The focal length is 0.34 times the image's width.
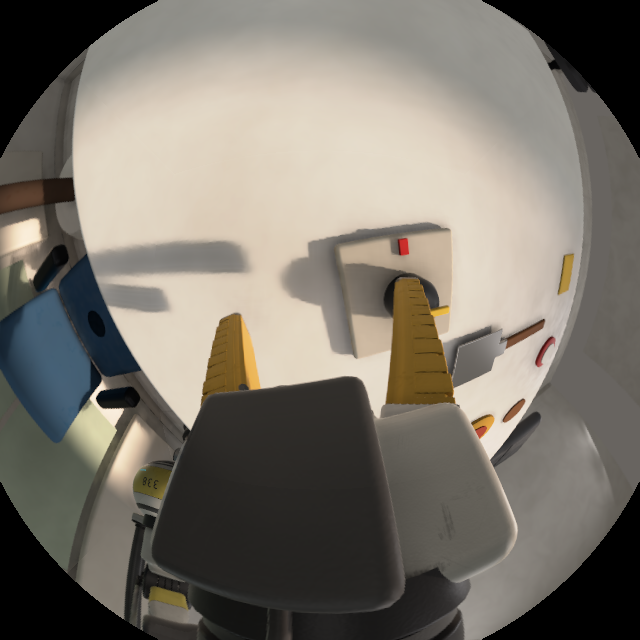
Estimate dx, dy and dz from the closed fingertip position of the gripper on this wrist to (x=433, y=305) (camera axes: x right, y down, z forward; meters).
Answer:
(0.105, -0.006, 0.010)

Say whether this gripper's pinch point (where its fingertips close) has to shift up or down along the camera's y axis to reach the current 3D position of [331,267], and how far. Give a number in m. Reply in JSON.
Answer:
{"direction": "up", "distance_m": 0.042}

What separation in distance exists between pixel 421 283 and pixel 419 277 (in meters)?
0.01

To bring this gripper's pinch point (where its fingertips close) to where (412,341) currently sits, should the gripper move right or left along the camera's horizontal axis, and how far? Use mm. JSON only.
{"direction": "right", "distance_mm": 41}

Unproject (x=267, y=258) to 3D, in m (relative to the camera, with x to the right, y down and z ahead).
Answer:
(-0.049, -0.057, 0.191)

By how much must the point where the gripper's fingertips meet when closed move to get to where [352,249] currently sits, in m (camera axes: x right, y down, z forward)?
(0.030, -0.055, 0.015)

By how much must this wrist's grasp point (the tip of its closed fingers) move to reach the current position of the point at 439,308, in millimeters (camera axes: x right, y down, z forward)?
(111, -3, 9)

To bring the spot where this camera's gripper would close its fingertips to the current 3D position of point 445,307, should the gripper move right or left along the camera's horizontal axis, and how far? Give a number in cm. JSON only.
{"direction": "right", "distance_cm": 11.8}

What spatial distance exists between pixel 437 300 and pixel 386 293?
1.99 inches

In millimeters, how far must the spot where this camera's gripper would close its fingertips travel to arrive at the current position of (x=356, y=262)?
60

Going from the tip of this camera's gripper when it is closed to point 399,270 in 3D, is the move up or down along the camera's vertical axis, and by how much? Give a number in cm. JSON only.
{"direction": "up", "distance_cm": 4.0}

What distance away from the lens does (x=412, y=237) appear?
18.3 centimetres

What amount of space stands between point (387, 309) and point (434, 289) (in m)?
0.05

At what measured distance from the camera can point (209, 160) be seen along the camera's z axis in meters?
0.14

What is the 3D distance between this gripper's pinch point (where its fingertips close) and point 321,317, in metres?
0.06

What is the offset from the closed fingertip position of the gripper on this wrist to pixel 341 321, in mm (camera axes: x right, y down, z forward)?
(24, 9, 60)

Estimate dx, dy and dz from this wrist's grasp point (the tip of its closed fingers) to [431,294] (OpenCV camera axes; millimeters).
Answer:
(101, -15, 7)

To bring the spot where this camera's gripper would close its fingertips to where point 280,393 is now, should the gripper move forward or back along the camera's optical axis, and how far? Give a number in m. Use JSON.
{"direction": "back", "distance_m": 0.135}

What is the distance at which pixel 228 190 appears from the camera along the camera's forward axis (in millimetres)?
157

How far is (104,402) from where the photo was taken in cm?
41.4
